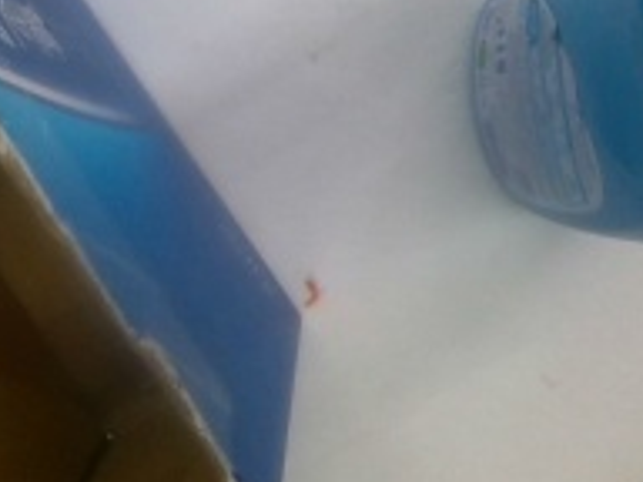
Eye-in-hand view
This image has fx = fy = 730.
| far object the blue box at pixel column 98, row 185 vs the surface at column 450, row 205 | The surface at column 450, row 205. |
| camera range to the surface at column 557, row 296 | 29.7 cm. |
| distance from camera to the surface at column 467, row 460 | 30.8 cm. |
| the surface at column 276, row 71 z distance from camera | 28.0 cm. |
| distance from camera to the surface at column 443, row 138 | 28.6 cm. |
